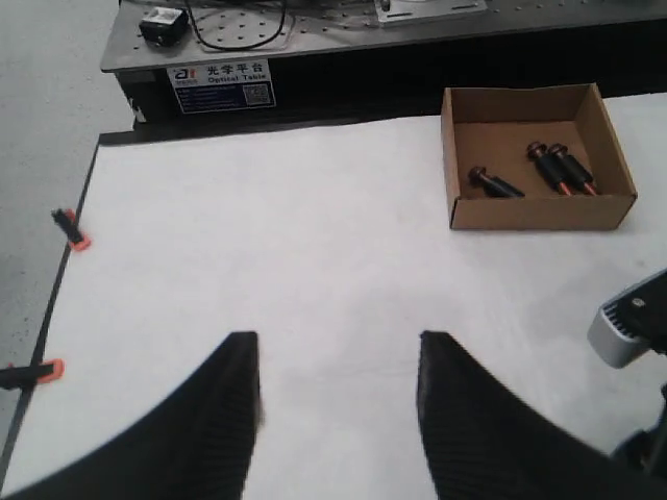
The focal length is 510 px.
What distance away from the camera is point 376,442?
0.392 m

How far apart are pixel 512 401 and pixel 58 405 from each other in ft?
1.470

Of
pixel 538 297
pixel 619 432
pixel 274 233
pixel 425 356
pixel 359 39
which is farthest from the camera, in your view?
pixel 359 39

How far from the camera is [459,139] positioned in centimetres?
56.6

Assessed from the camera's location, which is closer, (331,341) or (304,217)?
(331,341)

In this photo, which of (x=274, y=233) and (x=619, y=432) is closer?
(x=619, y=432)

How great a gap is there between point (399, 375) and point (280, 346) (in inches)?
4.09

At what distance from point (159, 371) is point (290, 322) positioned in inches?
4.61

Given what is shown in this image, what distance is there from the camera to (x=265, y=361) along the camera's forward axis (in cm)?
43.7

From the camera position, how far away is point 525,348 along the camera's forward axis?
0.425 metres

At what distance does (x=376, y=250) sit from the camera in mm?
492

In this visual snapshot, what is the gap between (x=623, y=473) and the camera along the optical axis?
0.066 meters

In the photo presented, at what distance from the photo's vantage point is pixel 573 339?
0.426 meters

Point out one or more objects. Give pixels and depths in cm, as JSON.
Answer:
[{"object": "cardboard box", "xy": [542, 215], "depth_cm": 46.8}]

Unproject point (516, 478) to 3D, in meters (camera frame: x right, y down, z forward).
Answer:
(0.022, 0.031, 0.064)

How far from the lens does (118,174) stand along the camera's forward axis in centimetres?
58.2

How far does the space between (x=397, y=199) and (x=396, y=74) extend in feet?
0.592

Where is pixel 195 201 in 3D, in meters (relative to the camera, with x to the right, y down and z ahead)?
(-0.148, -0.028, 0.549)
